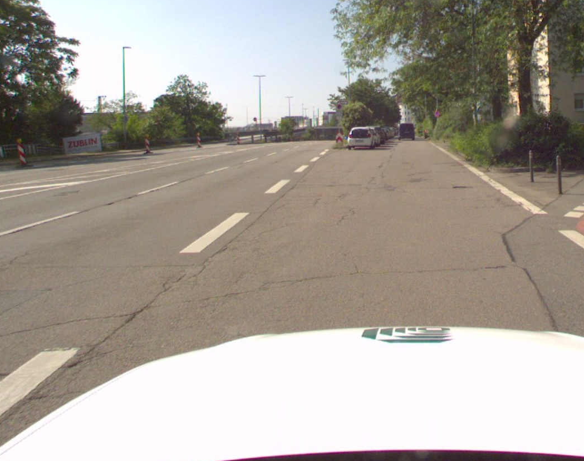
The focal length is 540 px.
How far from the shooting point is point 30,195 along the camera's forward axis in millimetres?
13887

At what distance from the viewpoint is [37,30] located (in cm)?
4467

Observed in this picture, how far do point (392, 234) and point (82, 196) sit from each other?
8.49 metres

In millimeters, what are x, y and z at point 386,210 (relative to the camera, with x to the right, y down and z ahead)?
(1716, -331, 9512)

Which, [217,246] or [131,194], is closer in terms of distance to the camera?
[217,246]

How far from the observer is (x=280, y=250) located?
6945mm

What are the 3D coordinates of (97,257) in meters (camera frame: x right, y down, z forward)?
(-2.13, 0.24, 6.96)

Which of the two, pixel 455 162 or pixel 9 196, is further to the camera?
pixel 455 162

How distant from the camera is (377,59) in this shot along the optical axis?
72.7 ft

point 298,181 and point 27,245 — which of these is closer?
point 27,245

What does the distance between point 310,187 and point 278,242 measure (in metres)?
6.36

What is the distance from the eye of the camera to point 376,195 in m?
11.5

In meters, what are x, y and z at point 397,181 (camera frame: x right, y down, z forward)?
(2.89, -1.25, 14.25)

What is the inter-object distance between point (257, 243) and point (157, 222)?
2.49 m

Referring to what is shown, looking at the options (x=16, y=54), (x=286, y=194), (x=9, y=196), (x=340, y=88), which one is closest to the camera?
(x=286, y=194)

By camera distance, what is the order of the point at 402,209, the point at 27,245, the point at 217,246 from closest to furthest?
the point at 217,246
the point at 27,245
the point at 402,209

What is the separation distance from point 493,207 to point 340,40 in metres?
13.9

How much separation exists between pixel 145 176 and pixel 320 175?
5558 millimetres

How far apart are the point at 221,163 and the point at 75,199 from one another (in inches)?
438

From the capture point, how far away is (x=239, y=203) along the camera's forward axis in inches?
437

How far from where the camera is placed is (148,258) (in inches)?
266

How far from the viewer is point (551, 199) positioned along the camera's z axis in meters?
9.83

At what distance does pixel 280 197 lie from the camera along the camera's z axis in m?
11.8
